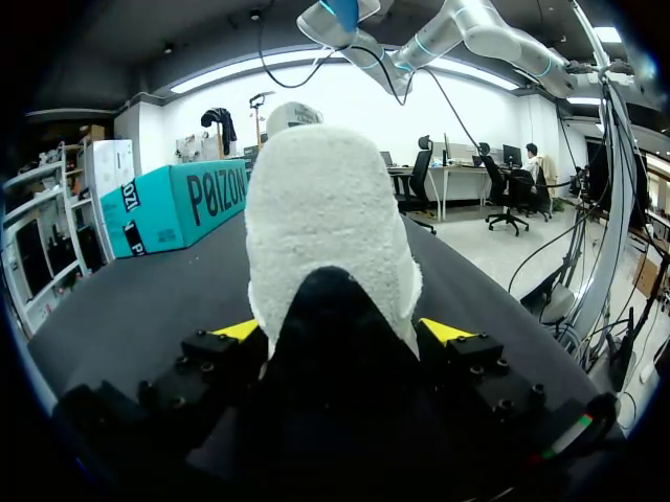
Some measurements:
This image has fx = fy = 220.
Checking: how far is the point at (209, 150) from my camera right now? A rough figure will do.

I'd say 2.8 metres.

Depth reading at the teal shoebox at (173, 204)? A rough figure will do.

I'd say 0.3 metres.

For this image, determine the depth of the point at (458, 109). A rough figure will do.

The depth is 2.8 metres.

